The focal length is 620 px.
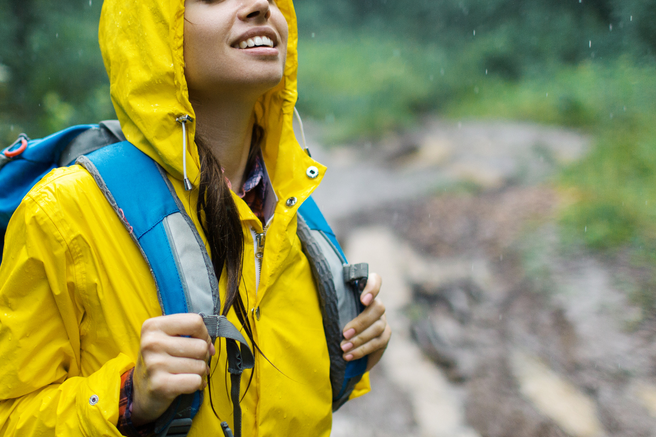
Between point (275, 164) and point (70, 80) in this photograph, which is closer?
point (275, 164)

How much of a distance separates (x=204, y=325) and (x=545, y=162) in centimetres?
852

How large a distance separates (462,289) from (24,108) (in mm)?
6529

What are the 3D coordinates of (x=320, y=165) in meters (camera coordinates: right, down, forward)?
(-0.02, -0.13, 1.59)

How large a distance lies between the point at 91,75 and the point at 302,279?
34.1ft

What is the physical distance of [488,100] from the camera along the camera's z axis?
14669 millimetres

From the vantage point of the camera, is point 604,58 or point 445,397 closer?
point 445,397

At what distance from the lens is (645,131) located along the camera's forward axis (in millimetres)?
7933

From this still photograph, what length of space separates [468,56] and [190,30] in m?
19.0

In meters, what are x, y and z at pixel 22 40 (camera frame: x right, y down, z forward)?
(-4.96, -2.89, 9.60)

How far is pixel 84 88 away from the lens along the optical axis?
10.1 metres

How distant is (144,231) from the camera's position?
1.26 m

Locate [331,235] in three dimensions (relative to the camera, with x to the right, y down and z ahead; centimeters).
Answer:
(0, 4, 167)

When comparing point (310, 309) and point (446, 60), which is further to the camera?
point (446, 60)

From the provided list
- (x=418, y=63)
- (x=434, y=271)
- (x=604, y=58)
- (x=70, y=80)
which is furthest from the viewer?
(x=418, y=63)

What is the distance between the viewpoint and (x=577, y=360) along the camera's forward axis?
15.3 feet

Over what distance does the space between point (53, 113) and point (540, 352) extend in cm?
474

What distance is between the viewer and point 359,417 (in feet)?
14.2

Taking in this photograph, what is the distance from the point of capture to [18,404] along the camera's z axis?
4.05ft

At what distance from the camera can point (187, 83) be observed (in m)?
1.47

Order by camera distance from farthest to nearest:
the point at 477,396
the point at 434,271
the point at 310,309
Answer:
the point at 434,271
the point at 477,396
the point at 310,309

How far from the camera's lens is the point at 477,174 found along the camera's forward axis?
357 inches

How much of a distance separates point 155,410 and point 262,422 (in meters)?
0.33
